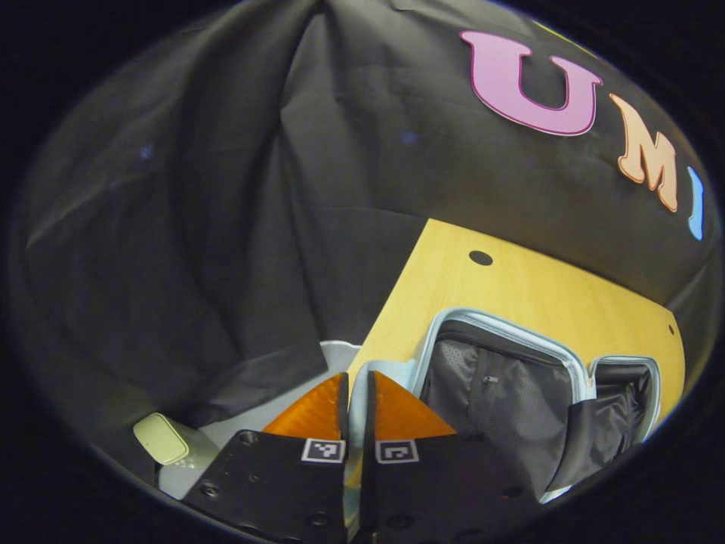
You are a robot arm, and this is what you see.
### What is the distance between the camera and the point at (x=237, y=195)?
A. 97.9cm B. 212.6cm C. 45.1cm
C.

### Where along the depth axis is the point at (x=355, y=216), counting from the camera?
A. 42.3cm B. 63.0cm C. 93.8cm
B.

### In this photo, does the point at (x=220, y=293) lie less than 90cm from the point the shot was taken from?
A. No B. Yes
B.

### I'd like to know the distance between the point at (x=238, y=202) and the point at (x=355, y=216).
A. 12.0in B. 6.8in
A.

